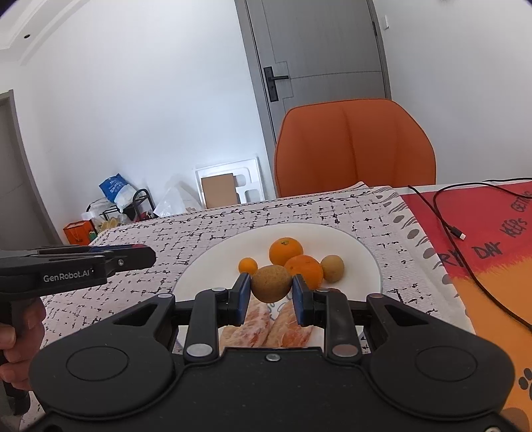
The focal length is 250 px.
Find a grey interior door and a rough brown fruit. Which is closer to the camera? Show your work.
Grey interior door: at (319, 50), depth: about 127.8 cm
Rough brown fruit: at (271, 283), depth: about 12.7 cm
Comparison: 12.7 < 127.8
Closer: rough brown fruit
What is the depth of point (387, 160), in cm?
66.6
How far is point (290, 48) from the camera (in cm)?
128.8
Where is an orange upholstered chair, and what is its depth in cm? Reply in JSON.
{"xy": [356, 146], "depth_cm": 68.5}
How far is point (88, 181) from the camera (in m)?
1.825
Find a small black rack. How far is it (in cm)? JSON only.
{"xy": [140, 203], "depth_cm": 172.6}
